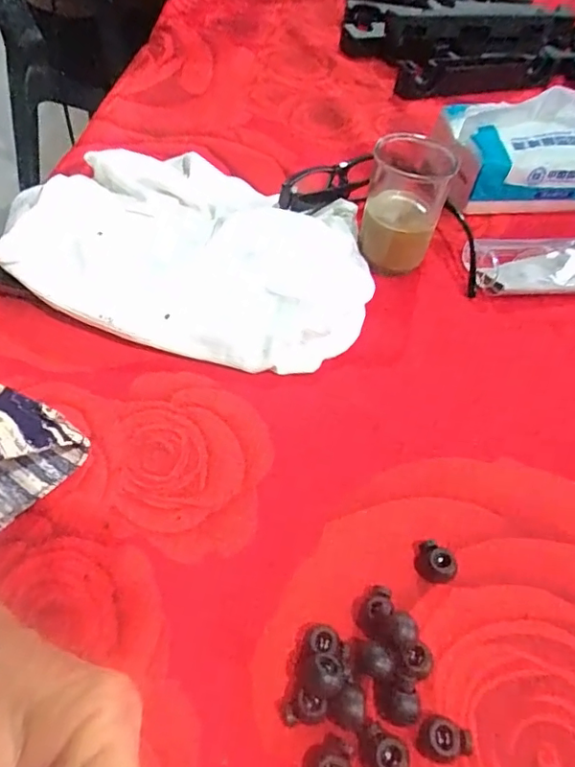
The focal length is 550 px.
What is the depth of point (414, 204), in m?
0.346
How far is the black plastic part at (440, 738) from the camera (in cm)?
20.9
